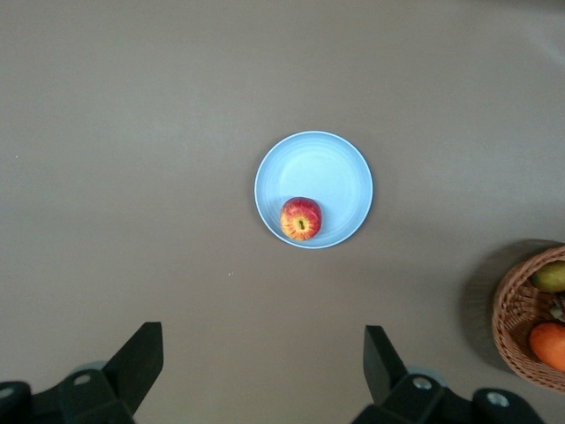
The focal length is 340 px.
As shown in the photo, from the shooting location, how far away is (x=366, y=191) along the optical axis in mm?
578

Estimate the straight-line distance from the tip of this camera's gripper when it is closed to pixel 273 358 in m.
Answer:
0.526

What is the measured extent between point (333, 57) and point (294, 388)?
60.4 centimetres

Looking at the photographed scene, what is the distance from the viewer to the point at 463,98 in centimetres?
56.8

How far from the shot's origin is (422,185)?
59.1cm

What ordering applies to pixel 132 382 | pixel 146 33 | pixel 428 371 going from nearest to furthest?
pixel 132 382
pixel 146 33
pixel 428 371

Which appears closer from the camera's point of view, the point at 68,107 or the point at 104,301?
the point at 68,107

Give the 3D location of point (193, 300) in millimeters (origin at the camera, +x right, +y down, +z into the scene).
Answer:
(-173, 160, 644)

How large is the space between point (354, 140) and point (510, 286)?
13.51 inches

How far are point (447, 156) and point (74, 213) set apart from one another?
0.682m

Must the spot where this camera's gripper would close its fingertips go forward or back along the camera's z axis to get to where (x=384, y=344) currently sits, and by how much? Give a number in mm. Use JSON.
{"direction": "back", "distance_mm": 32}

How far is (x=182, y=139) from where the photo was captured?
1.997ft

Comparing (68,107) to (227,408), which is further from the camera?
(227,408)

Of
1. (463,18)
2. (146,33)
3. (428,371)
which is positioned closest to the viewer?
(463,18)

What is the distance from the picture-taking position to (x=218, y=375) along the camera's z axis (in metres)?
0.659

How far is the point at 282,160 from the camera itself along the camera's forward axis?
591 mm

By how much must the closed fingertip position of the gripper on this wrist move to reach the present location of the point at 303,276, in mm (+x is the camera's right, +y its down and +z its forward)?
(43, 49, 460)

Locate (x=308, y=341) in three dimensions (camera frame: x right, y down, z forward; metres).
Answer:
(0.043, 0.235, 0.638)

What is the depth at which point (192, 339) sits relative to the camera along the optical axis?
654mm

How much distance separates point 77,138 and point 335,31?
1.627 ft

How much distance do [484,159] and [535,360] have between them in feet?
1.166

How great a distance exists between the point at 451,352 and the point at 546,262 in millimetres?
225

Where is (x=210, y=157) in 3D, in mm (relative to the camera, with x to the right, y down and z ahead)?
(-133, -103, 609)

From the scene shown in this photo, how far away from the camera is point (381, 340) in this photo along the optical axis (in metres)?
0.134

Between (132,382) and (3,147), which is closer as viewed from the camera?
(132,382)

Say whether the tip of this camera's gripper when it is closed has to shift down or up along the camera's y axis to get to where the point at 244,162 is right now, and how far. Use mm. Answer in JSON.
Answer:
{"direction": "up", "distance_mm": 157}

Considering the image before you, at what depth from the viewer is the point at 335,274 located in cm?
62.0
